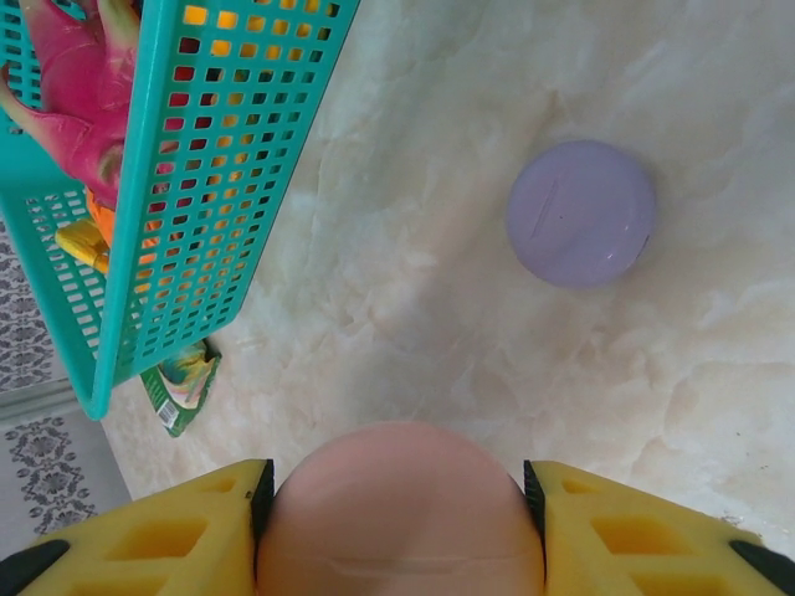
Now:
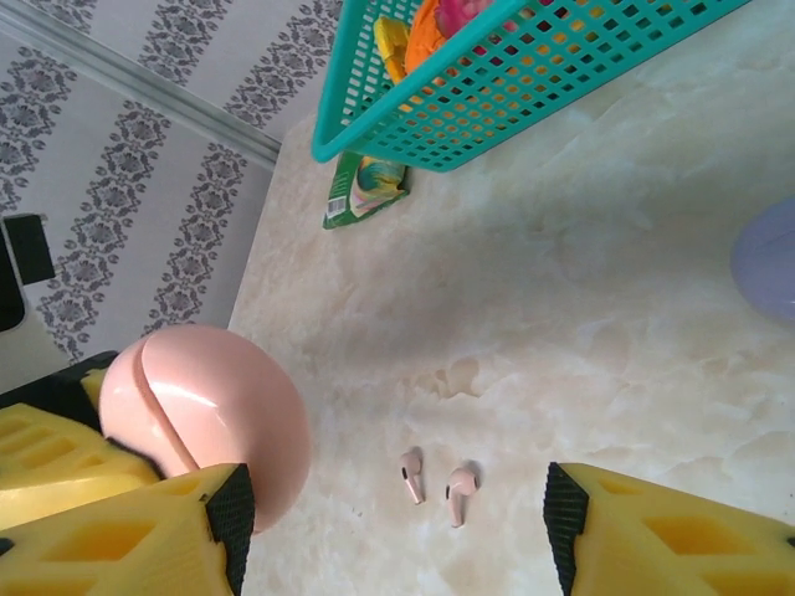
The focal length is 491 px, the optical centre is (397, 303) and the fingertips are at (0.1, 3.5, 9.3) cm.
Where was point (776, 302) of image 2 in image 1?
[582, 271]
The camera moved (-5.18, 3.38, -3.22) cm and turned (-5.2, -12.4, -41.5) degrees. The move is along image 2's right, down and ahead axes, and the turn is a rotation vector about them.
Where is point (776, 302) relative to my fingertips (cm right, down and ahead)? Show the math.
In image 1: (582, 271)
Lens distortion: small
Corrected for the turn = (582, 271) rotated by (5.2, 12.4, 41.5) degrees = (693, 409)
Shift in y = 409 − 302 = 107 px
Pixels from centre = 409 − 303 = 106 px
Depth = (focal length × move down − pixels from centre × move ahead) / shift = (491 × 3.38 − 106 × (-3.22)) / 107 = (1659.58 − (-341.32)) / 107 = 2000.9 / 107 = 18.7 cm
Right of the camera ≈ 14.7 cm
Down from the camera ≈ 0.0 cm
Offset = (right, down, depth) − fingertips = (14.7, 0.0, 18.7) − (0.1, 3.5, 9.3) = (14.6, -3.5, 9.4) cm
Between the fingers? no
